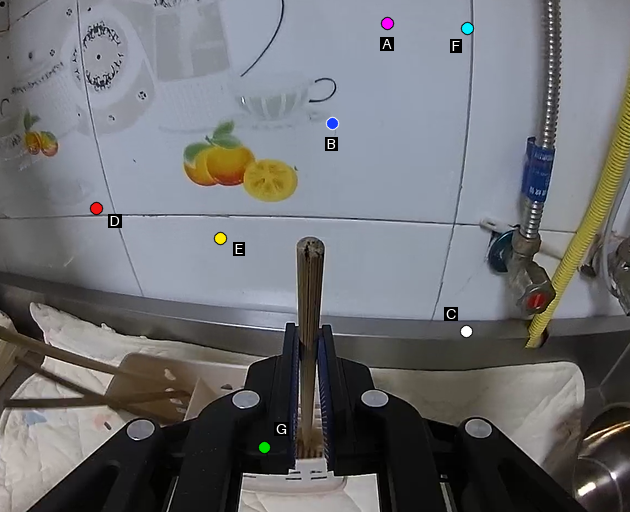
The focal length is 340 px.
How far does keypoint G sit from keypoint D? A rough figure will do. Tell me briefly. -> Looks like 34cm.
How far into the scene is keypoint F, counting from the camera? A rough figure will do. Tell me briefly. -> Roughly 18cm from the viewpoint.
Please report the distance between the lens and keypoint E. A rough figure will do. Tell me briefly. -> Approximately 31cm.
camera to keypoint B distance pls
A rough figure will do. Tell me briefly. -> Somewhere near 24cm.
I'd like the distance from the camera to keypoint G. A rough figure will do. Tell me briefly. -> 7cm, roughly.
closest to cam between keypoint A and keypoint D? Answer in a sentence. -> The closer one is keypoint A.
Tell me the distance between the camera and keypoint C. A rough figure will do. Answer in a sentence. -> I'd estimate 31cm.
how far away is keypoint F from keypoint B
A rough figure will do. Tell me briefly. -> approx 13cm
